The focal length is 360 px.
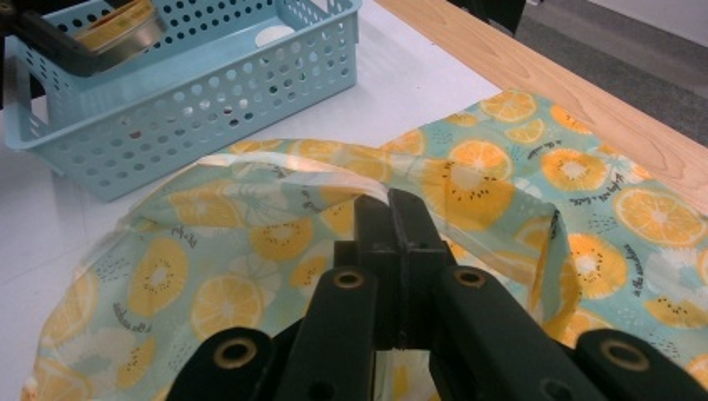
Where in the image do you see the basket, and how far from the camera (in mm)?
(209, 92), 293 mm

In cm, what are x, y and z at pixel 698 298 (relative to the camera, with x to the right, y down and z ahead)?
(20.7, 5.9, 21.7)

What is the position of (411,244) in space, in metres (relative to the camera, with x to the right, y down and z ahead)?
(0.013, 0.010, 0.082)

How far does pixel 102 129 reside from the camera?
0.881 ft

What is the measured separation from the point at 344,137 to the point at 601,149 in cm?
21.4

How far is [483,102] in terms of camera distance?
1.094ft

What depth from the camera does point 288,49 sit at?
11.94 inches

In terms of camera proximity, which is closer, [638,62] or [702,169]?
[702,169]

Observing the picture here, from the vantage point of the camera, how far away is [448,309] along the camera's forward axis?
0.067 metres

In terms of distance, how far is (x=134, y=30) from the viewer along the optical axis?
0.785 ft

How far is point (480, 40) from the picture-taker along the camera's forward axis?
0.436 m

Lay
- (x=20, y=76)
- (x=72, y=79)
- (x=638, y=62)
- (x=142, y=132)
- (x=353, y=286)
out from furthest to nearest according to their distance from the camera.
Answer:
(x=638, y=62) > (x=72, y=79) > (x=20, y=76) > (x=142, y=132) > (x=353, y=286)

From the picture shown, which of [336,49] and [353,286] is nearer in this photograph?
[353,286]

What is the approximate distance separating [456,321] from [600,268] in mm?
227

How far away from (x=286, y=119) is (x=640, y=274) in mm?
309

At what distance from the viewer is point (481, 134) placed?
12.33 inches

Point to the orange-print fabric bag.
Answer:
(276,243)

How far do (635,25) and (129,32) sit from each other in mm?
1712

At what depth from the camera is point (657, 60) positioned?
128.3cm
